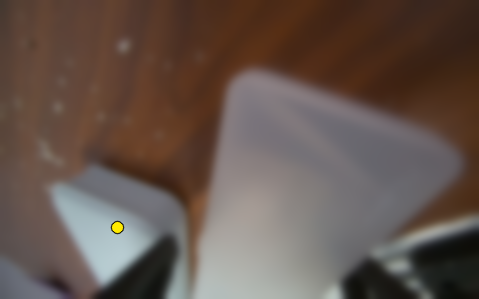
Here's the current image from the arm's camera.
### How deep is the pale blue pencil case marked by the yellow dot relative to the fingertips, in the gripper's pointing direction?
12 mm.

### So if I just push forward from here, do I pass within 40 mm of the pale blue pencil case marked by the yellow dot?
No.

